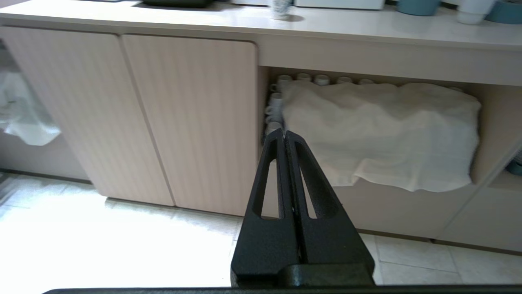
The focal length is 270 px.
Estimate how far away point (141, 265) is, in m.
1.12
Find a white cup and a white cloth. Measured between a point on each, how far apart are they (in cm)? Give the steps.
White cup: pixel (283, 79), depth ≈ 107.3 cm
White cloth: pixel (388, 134), depth ≈ 94.5 cm
Offset in the image plane ≈ 43.0 cm
Depth offset = 107.3 − 94.5 = 12.8 cm
Total distance = √(offset in the image plane² + depth offset²) = √(43.0² + 12.8²) = 44.9 cm
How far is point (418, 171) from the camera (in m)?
0.95
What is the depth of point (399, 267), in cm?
112.5
